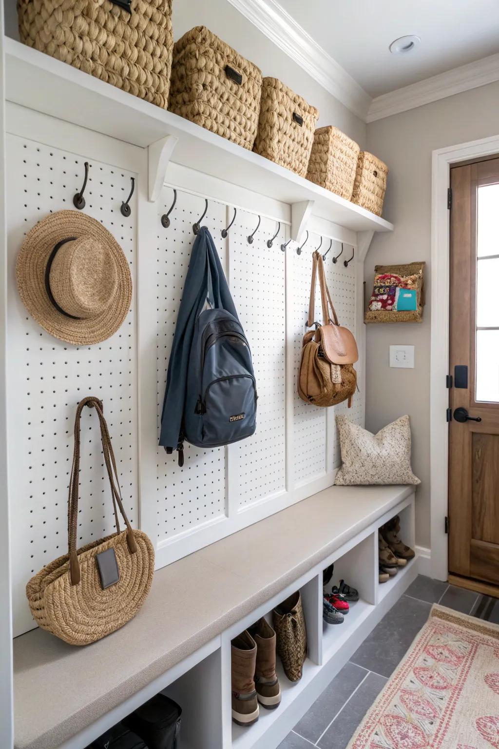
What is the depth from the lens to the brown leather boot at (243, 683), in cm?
149.2
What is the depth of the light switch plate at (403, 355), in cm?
270.7
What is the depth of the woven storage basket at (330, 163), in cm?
209.4
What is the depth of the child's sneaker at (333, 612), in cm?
202.7
